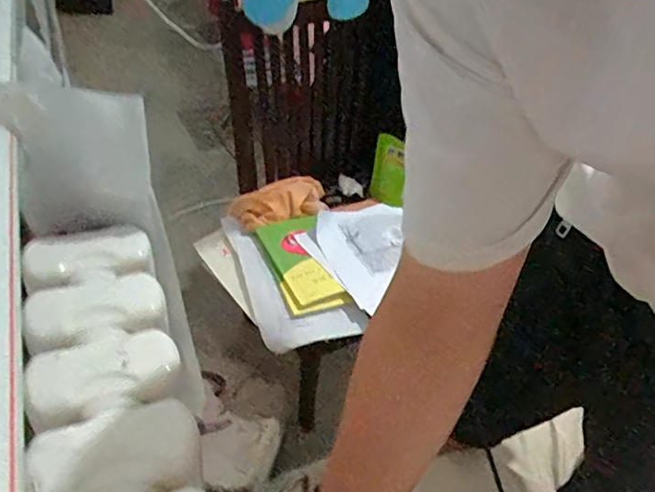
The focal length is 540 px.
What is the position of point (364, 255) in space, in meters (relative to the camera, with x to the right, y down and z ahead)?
(0.077, 0.020, 1.125)

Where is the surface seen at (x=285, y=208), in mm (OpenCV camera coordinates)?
(-91, -82, 1187)

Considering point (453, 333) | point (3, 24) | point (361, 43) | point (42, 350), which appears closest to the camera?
point (42, 350)

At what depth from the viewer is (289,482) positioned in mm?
1182

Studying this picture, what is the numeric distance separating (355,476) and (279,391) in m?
0.766

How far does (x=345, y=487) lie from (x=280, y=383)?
76.4cm

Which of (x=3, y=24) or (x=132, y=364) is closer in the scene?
(x=132, y=364)

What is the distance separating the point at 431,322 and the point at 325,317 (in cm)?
62.3

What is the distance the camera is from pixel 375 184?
127.7 cm

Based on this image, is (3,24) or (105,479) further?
(3,24)

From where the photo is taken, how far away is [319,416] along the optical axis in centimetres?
124.5

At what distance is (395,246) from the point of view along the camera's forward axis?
45.14 inches

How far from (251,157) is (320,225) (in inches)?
8.59

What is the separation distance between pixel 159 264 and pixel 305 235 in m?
0.671

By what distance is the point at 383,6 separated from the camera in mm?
1196

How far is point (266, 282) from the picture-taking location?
1.064 m

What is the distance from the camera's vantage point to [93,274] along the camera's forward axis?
1.382 ft

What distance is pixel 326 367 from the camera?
125.6 cm

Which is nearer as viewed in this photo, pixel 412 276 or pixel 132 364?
pixel 132 364

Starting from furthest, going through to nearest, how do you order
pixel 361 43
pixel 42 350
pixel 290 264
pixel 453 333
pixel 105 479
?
pixel 361 43
pixel 290 264
pixel 453 333
pixel 42 350
pixel 105 479

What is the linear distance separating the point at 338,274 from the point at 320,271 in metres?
0.038

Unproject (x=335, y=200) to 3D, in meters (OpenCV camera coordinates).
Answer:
(0.019, -0.106, 1.264)

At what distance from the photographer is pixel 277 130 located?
1.212 m
